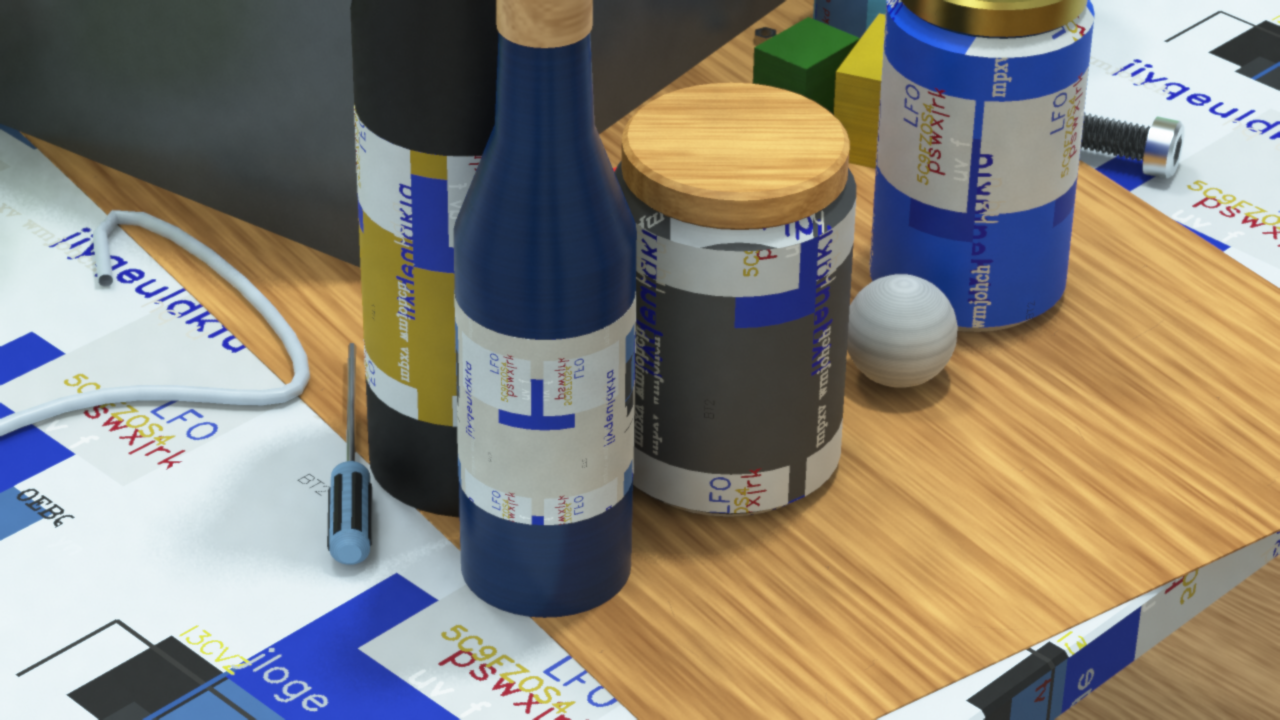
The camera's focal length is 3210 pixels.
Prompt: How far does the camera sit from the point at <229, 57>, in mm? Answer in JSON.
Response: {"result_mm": 1270}

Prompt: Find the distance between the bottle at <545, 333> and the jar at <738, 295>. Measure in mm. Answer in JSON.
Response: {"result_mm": 85}

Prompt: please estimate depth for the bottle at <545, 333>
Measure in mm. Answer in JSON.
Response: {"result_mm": 1036}

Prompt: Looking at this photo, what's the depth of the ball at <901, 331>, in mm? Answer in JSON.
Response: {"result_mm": 1192}

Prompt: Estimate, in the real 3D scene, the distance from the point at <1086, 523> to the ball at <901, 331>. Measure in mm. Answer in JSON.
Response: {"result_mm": 102}

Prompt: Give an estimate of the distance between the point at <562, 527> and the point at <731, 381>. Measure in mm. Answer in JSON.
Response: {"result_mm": 81}

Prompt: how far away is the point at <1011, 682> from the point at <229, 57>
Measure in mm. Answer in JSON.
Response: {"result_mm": 414}

